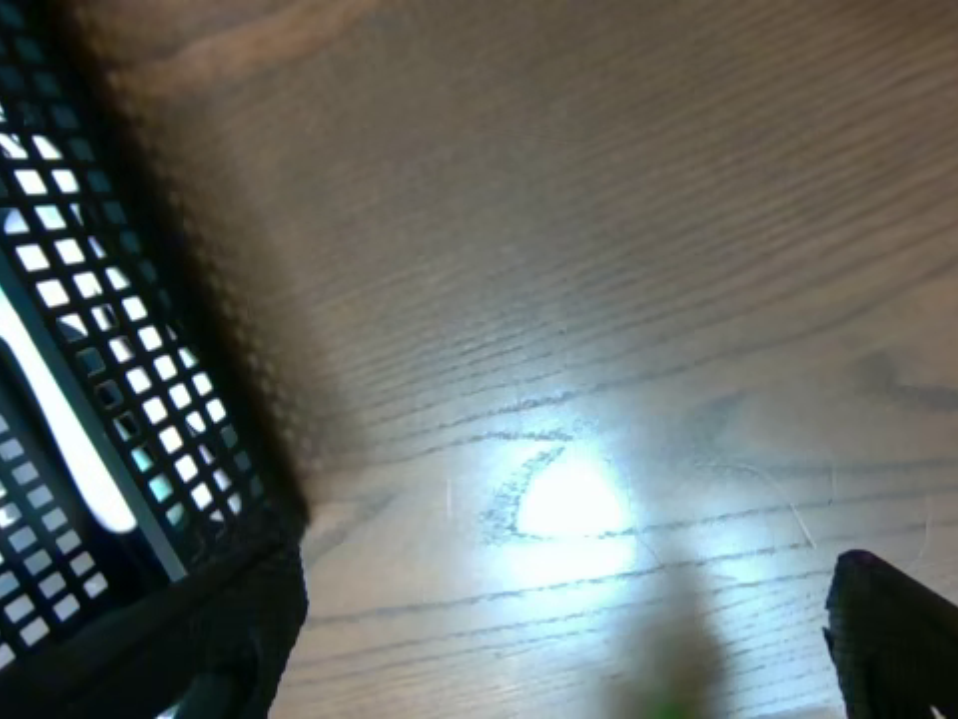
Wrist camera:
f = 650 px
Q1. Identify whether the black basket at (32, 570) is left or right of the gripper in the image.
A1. left

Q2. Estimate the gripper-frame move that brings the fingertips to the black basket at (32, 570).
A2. 22.9 cm left, 12.8 cm down, 14.1 cm forward

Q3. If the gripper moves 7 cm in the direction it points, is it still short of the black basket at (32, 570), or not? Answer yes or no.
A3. yes

